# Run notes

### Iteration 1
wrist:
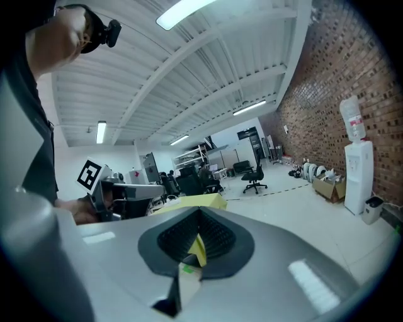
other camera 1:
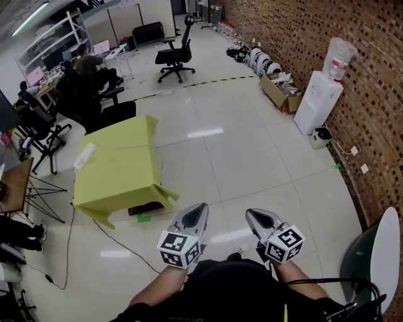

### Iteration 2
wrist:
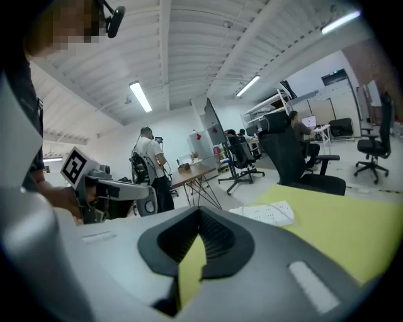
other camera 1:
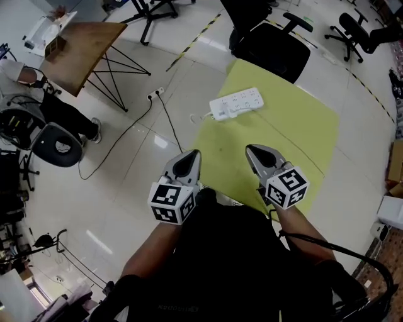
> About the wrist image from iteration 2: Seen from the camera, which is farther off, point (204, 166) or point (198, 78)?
point (198, 78)
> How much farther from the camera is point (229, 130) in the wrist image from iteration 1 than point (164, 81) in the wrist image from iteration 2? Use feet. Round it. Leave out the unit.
12
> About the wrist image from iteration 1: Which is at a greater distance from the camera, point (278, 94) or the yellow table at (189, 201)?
point (278, 94)
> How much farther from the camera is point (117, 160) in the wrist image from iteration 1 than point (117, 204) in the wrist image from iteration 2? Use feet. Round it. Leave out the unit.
9
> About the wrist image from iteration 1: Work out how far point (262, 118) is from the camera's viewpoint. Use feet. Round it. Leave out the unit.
15
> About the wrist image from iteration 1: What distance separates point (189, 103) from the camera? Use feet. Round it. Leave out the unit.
8
